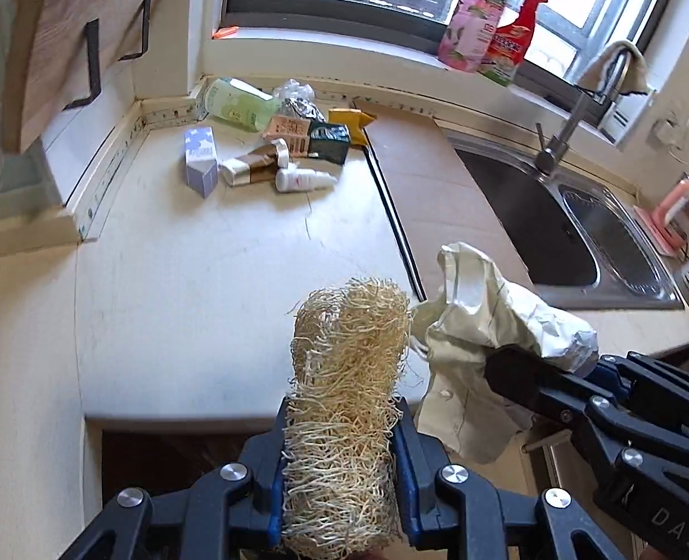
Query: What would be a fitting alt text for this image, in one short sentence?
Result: A black gripper holds a fibrous tan loofah over a kitchen counter beside a sink.
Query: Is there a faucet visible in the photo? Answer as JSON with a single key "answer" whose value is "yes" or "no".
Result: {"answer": "yes"}
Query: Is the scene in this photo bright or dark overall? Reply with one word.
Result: Bright
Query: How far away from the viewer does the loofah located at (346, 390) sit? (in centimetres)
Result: 9.0
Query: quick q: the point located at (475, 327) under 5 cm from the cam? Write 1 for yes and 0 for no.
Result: 0
